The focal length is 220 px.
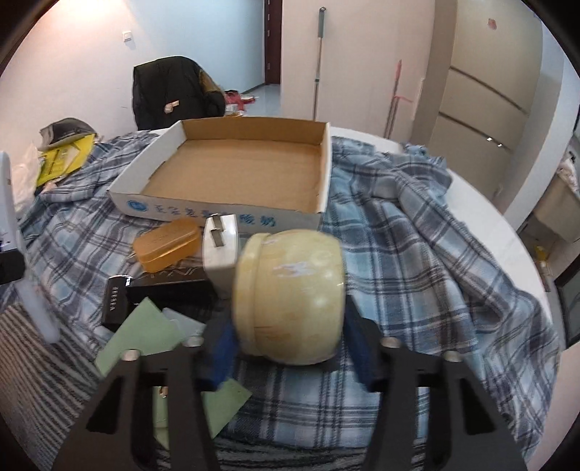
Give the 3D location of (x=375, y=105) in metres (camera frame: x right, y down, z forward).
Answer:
(0.568, -0.898, 1.194)

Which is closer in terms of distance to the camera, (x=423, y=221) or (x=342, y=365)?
(x=342, y=365)

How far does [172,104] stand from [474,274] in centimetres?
153.3

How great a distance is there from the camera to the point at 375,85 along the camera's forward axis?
42.85 inches

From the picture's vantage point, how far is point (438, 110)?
0.733 m

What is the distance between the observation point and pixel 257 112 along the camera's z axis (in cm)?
242.8

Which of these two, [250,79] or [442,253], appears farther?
[250,79]

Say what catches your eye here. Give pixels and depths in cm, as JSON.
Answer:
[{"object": "white plug adapter", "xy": [220, 254], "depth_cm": 13.4}, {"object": "amber plastic case", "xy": [167, 245], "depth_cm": 16.1}, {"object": "cream-coloured round jar", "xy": [290, 295], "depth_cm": 8.8}, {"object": "green pouch", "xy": [145, 335], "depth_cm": 11.3}, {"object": "open cardboard box", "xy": [241, 175], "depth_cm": 26.1}, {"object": "cloth-covered worktop", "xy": [479, 214], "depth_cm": 25.1}]

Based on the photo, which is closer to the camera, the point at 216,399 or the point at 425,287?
the point at 216,399

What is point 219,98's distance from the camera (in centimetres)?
113.9

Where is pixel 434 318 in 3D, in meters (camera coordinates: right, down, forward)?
(0.122, 0.065, 0.151)

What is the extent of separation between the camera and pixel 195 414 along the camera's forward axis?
43mm

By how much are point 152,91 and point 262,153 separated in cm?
132.1

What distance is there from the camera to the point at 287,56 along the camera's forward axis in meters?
1.101

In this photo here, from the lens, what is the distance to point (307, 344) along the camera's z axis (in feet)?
0.292

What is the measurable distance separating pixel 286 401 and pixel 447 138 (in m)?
1.193

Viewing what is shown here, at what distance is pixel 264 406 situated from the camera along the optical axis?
11.6 centimetres

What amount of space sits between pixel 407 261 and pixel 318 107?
4.849 feet
